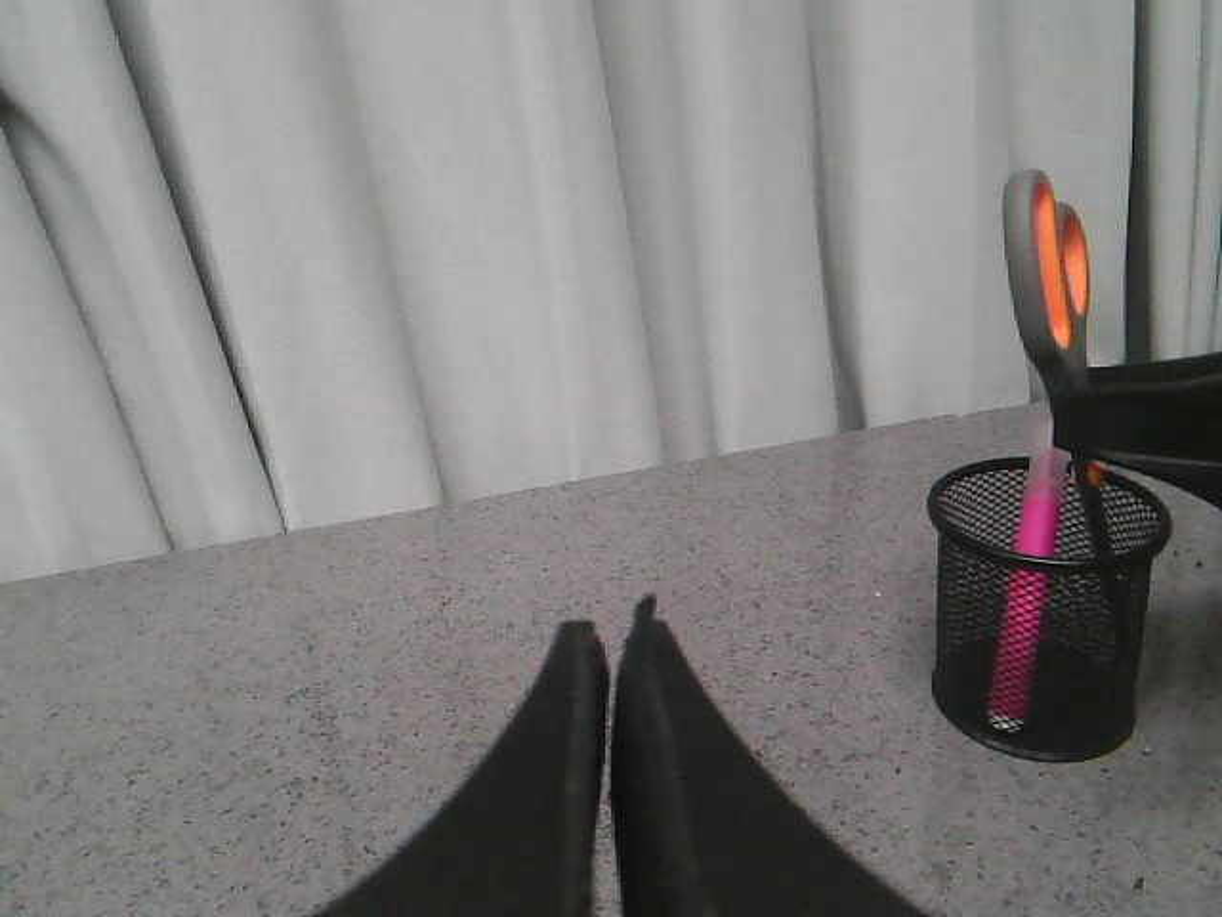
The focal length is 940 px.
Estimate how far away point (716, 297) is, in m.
0.63
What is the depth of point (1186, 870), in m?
0.33
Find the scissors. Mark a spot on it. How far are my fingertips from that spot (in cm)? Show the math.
Where the fingertips would meet: at (609, 688), depth ≈ 11.6 cm
Scissors: at (1045, 237), depth ≈ 33.5 cm
Forward = object depth - fingertip depth = 33.5 - 11.6 = 21.9 cm
Right of the fingertips ≈ 15.3 cm
Down from the fingertips ≈ -9.8 cm
Total distance = √(forward² + right² + down²) = √(21.9² + 15.3² + (-9.8)²) = 28.5 cm
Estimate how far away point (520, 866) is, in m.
0.07
